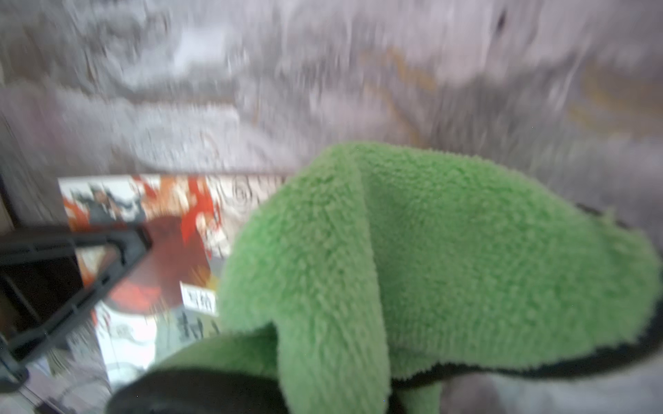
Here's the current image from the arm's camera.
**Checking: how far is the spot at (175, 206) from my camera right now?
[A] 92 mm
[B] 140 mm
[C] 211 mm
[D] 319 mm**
B

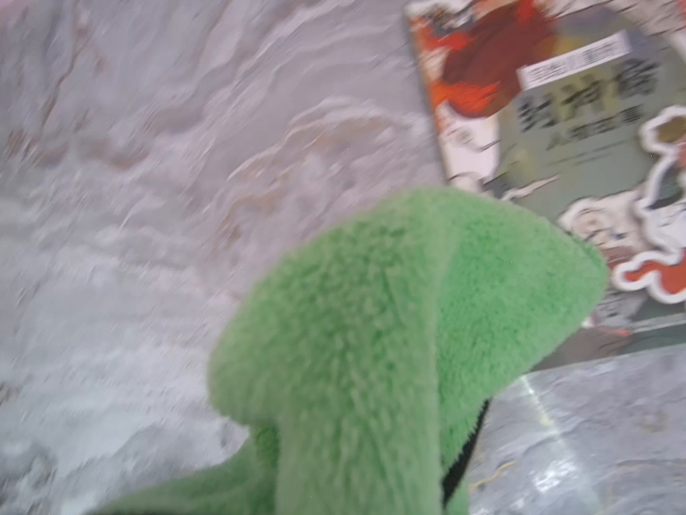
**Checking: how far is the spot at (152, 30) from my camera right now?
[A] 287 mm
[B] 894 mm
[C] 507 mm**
A

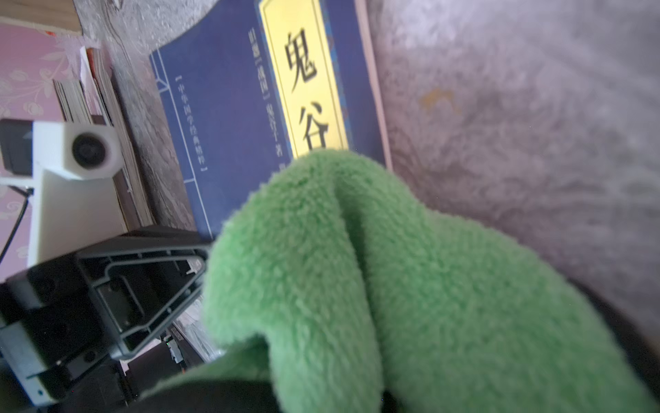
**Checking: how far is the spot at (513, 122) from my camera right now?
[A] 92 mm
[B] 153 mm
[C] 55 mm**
C

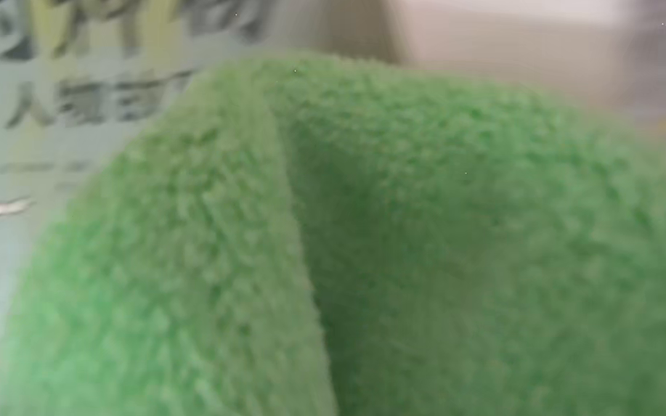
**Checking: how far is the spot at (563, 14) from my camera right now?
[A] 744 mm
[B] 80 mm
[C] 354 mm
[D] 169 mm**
B

